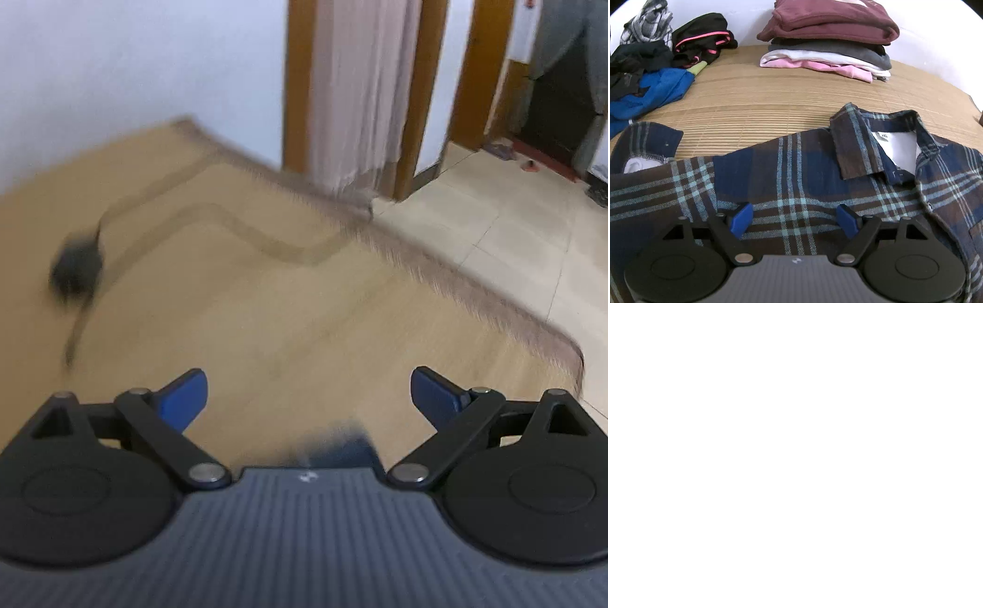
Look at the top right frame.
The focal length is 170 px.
Measured from the camera, the spot at pixel [716, 186] is 16.7 cm away.
Depth-wise, of the bamboo mat near [754, 112] and the spot at pixel [707, 150], the nearer is the spot at pixel [707, 150].
The spot at pixel [736, 70] has a depth from the camera of 38.0 cm.
The range from the camera to the spot at pixel [772, 25] is 31.3 cm.
The vector from the spot at pixel [736, 70] to the bamboo mat near [754, 112] has a length of 20.5 cm.
As the crow flies, the spot at pixel [707, 150] to the spot at pixel [716, 186] is 7.5 cm.
From where the picture was taken, the spot at pixel [771, 238] is about 14.5 cm away.
The estimated depth of the spot at pixel [757, 184] from the camera is 17.6 cm.
